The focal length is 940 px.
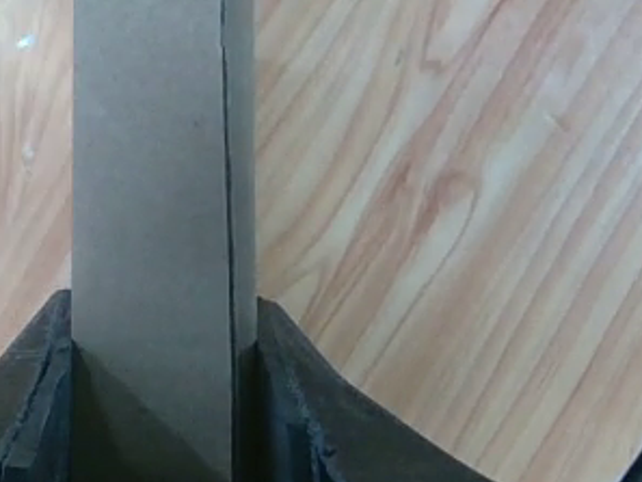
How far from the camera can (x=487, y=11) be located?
0.646 ft

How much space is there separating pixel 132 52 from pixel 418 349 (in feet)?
0.35

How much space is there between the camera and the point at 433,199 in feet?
0.65

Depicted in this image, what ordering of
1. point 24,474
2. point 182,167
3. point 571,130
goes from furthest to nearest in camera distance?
point 571,130 → point 182,167 → point 24,474

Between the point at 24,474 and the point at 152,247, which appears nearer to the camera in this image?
the point at 24,474

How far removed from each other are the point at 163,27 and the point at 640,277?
0.12 m

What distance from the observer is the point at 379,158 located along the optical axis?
20.1 cm

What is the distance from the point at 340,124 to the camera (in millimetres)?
203

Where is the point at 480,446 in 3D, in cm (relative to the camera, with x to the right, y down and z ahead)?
(3.2, 4.2, 19.9)

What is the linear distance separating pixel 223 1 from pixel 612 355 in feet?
0.39

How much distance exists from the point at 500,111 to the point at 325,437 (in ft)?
0.39

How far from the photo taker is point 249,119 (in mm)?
117

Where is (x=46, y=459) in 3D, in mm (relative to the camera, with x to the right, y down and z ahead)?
(-26, 21, 88)

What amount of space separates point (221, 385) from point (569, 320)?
107 mm

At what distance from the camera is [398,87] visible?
20.0cm

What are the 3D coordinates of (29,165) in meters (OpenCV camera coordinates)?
(-0.070, -0.018, 0.215)

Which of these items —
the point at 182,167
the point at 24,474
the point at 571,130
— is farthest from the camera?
the point at 571,130

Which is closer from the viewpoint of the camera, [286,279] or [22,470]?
[22,470]

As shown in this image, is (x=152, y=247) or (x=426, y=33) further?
(x=426, y=33)

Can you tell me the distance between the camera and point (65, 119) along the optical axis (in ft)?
0.70

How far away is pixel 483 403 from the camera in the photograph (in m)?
0.20

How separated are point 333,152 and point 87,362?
0.10 m

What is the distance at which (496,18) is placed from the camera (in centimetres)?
19.7
